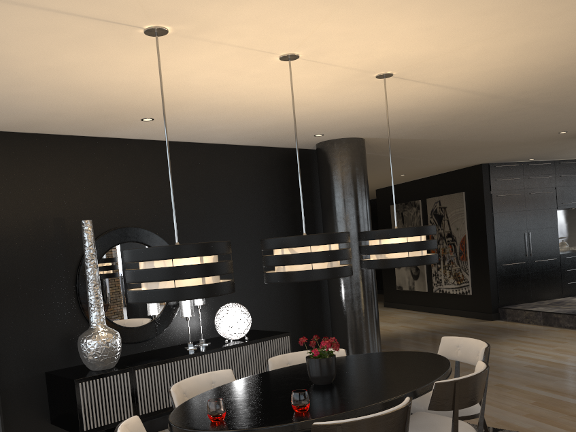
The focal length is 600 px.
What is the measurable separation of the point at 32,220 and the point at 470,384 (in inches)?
142

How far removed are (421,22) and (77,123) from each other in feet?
9.26

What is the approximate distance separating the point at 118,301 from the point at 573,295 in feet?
29.4

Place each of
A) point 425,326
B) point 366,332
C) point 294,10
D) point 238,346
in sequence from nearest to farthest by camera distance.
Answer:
point 294,10, point 238,346, point 366,332, point 425,326

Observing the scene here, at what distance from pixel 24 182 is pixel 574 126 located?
20.2 feet

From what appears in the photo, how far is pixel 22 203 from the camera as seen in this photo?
486cm

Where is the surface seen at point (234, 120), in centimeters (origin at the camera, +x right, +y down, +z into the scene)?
(-46, -81, 528)

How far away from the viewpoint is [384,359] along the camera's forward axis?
13.6 feet

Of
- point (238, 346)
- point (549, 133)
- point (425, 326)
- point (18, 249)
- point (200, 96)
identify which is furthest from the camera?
point (425, 326)

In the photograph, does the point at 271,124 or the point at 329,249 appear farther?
the point at 271,124

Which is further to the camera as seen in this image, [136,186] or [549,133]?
[549,133]

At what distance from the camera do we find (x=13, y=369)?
15.2 feet

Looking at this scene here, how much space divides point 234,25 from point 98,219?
9.12ft

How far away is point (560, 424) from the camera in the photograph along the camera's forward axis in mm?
4714

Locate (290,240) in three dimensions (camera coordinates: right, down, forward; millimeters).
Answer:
(11, 138, 3368)

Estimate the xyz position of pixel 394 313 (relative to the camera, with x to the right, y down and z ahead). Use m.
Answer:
(2.26, 2.06, 12.63)

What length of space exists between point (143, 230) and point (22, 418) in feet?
6.25

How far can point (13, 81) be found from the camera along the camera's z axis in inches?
143

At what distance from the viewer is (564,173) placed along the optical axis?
36.7 ft

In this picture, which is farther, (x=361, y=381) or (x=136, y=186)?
(x=136, y=186)

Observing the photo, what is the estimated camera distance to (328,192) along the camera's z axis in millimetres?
6718

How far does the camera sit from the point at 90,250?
4777 mm

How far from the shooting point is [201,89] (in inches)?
165
